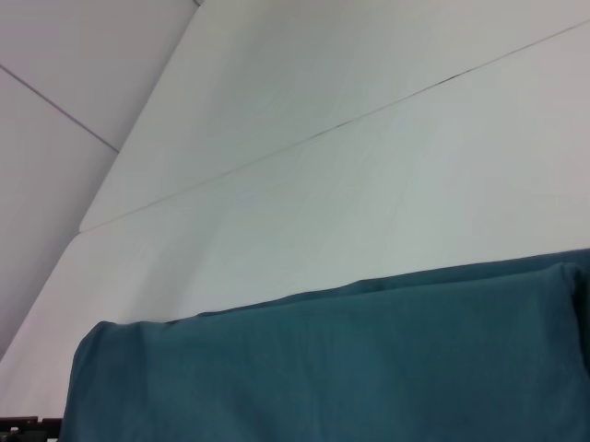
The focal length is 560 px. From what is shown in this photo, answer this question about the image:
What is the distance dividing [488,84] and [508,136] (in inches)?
2.49

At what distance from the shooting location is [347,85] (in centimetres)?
56.4

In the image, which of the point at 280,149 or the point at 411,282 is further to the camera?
the point at 280,149

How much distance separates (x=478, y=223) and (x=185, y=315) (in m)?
0.30

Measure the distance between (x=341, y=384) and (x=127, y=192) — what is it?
0.63 metres

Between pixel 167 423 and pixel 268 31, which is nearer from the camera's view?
pixel 167 423

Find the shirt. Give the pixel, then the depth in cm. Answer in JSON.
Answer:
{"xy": [350, 369], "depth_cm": 32.5}

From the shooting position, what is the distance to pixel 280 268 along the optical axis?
1.523ft

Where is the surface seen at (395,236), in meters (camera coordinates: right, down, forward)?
(0.066, 0.009, 0.390)

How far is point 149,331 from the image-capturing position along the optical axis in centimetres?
53.3

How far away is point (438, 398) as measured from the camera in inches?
10.84

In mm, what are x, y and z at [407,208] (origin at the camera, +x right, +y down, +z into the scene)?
(76, -10, 397)

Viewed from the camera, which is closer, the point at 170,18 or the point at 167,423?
the point at 167,423

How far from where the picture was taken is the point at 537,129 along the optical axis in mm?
355

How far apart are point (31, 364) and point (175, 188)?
0.30 metres

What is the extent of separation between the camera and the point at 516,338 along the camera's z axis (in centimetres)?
26.1

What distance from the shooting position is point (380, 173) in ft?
1.45

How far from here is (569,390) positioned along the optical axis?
23.3 cm
